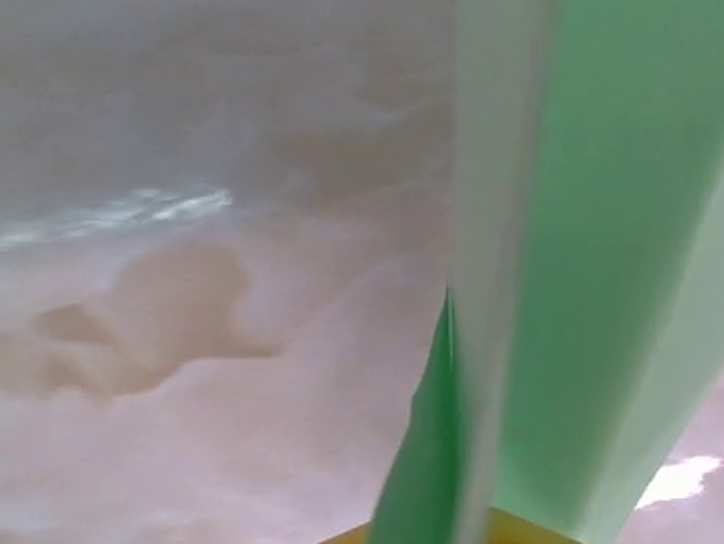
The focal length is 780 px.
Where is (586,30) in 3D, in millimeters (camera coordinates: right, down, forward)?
(48, -52, 163)

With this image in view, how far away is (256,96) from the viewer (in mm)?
153

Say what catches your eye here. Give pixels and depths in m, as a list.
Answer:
- folded layers (681, 134): 0.167 m

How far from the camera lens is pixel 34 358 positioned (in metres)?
0.158

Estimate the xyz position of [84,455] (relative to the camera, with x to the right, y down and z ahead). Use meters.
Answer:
(-0.055, 0.036, 0.163)

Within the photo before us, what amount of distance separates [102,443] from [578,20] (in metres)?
0.131

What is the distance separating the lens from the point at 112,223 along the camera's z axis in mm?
155

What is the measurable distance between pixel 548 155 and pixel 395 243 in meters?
0.038

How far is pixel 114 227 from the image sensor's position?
15.5 centimetres

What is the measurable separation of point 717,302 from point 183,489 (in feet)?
0.406

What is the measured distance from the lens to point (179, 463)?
165 mm

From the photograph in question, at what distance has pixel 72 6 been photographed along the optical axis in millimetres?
148

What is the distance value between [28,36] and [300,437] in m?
0.093

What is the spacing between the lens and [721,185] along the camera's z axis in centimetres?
17.0

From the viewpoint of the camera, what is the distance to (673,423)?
17.4 centimetres
